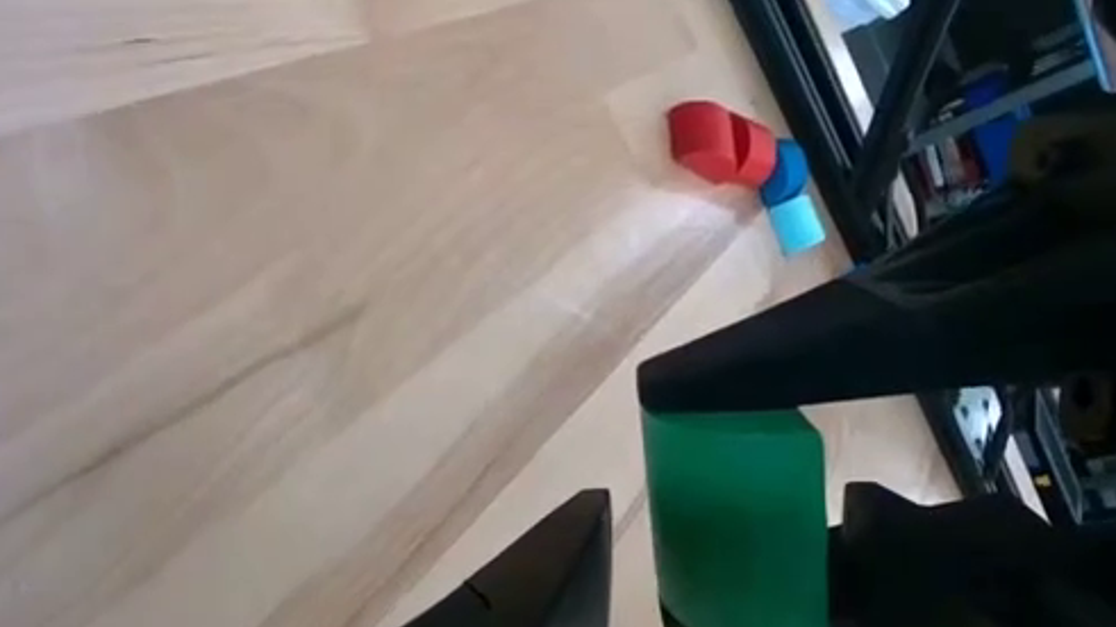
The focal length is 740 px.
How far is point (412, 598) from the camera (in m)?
0.202
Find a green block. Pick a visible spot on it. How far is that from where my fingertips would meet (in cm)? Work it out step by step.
Where the fingertips would meet: at (720, 511), depth: about 10.9 cm
Green block: at (737, 464), depth: about 10.1 cm
Ahead = object depth - fingertip depth = 10.1 - 10.9 = -0.8 cm
Right of the fingertips: about 0.2 cm
Down from the fingertips: about -0.8 cm
Total distance = sqrt(ahead^2 + right^2 + down^2) = sqrt((-0.8)^2 + 0.2^2 + (-0.8)^2) = 1.1 cm
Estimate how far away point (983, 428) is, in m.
0.569
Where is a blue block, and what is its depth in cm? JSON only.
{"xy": [787, 180], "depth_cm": 41.3}
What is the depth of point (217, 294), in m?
0.179
